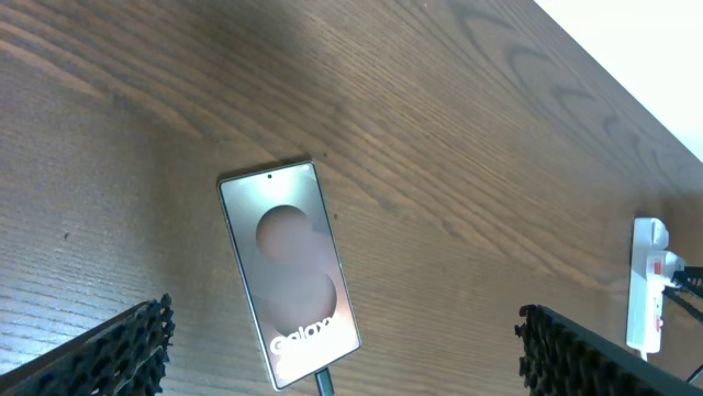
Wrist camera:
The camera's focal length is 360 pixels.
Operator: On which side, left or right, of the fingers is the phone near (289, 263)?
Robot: From what I can see, left.
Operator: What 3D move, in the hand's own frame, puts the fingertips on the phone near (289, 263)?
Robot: Go 4.9 centimeters left, 9.3 centimeters down and 15.3 centimeters forward.
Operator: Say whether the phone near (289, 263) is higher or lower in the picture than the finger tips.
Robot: The phone near (289, 263) is higher in the picture.
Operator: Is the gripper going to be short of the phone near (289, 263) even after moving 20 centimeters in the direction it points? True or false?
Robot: false
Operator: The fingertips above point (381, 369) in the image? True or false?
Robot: True.
